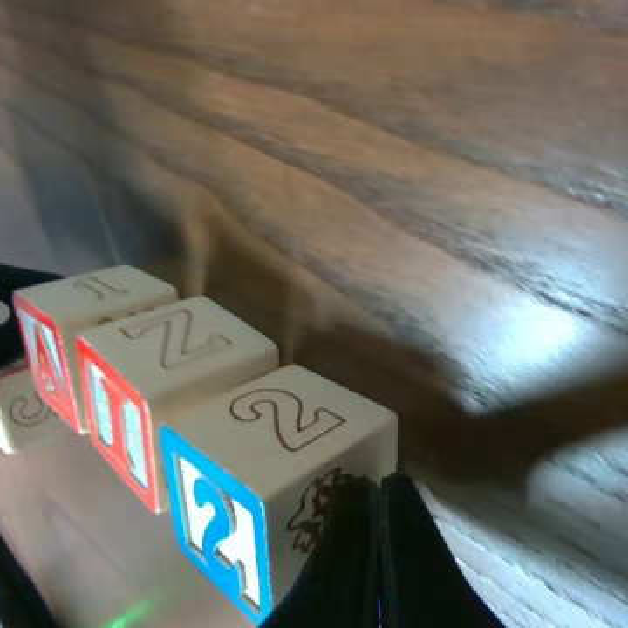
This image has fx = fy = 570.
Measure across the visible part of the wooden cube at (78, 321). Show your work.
Real size ~ 3.5 cm
Edges: (35, 384), (115, 268)
Size in pixels = sqrt((115 - 35)**2 + (384 - 268)**2) = 141 px
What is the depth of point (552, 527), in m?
0.084
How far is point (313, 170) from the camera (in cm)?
9.8
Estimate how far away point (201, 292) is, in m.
0.135
